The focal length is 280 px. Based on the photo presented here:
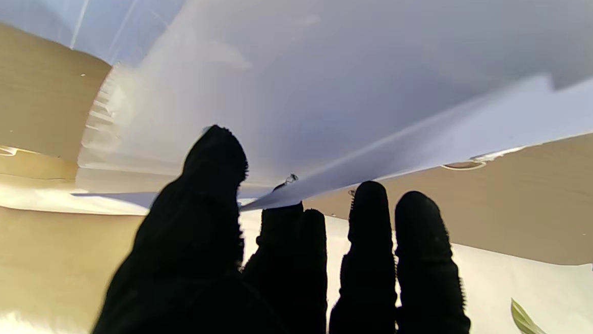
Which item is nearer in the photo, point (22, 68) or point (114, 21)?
point (114, 21)

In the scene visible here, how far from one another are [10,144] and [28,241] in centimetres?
19.6

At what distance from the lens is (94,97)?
0.309 metres

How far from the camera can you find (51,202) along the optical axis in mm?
584

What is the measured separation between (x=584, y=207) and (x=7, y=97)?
2.366ft

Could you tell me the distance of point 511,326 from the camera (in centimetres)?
42.2

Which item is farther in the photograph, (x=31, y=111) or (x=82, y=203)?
(x=82, y=203)

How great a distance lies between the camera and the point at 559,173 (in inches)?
10.18

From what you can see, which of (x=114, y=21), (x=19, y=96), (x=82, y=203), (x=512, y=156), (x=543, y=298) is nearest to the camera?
(x=114, y=21)

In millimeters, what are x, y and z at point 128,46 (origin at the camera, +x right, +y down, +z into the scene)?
(-137, -98, 227)

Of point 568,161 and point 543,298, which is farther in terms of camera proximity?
point 543,298

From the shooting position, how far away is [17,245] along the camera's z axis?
1.763ft

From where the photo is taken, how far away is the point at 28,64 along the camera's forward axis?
0.288m

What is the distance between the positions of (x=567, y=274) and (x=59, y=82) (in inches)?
31.02

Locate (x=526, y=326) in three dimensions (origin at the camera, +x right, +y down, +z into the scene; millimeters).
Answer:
(355, 245, 421)

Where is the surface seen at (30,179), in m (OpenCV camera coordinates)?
(-0.586, 0.028, 0.606)

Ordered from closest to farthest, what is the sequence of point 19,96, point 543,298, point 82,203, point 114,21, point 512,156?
point 114,21
point 512,156
point 19,96
point 543,298
point 82,203

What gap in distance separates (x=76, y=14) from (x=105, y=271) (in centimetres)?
44.1

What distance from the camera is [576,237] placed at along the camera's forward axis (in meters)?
0.368

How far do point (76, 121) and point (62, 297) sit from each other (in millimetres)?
313

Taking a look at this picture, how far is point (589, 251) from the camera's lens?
1.309ft

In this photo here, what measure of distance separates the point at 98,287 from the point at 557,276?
2.564 ft

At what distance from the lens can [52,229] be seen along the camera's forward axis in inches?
21.66
